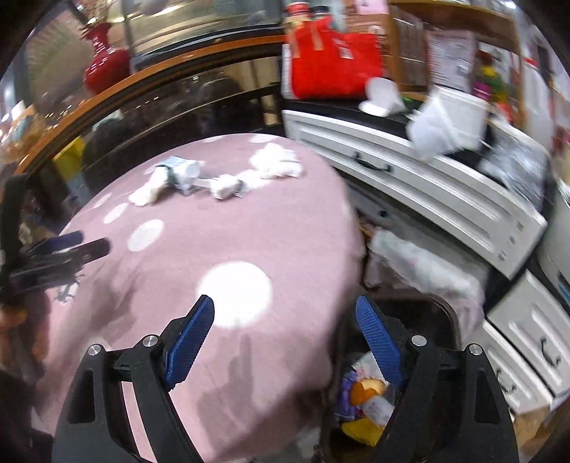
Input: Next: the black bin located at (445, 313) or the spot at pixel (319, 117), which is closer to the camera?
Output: The black bin located at (445, 313).
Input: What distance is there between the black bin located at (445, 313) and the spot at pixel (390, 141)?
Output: 34.4 cm.
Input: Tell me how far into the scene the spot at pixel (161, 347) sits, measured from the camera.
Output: 6.7 cm.
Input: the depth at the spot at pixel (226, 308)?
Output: 17.6 cm.
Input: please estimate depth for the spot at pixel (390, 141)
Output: 37.9 cm.
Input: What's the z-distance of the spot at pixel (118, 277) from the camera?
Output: 22.4 cm.
